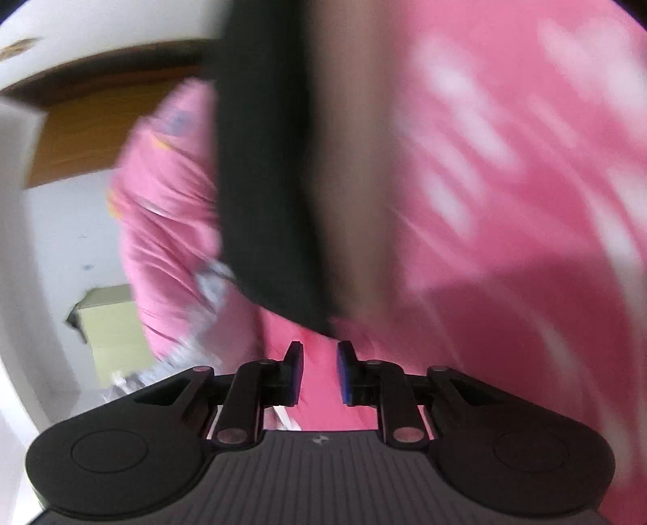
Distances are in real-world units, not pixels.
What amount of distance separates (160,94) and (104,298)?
162.7 cm

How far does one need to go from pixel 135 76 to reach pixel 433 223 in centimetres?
270.1

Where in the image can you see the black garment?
(266,181)

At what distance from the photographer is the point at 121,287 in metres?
2.09

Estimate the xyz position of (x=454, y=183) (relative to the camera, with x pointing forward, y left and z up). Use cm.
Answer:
(7.4, -3.7, 2.5)

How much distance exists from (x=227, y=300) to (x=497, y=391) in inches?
18.57

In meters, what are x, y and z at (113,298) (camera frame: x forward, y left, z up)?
(1.908, 1.598, -0.176)

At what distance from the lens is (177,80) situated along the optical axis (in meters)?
1.79

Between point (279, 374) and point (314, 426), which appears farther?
point (314, 426)

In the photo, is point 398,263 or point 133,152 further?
point 133,152

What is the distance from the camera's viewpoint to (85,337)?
1.79 m

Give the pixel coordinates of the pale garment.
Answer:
(347, 181)

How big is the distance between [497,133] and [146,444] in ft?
0.34

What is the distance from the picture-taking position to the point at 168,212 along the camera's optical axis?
1.504ft

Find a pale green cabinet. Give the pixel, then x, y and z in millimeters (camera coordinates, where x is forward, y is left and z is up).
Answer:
(113, 323), at (1881, 1585, -364)

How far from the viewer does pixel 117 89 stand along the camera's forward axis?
5.294 feet

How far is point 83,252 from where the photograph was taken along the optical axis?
197.9 centimetres

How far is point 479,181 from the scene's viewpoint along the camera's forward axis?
6.6 cm

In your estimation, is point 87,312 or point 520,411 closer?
point 520,411

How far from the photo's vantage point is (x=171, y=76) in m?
1.78
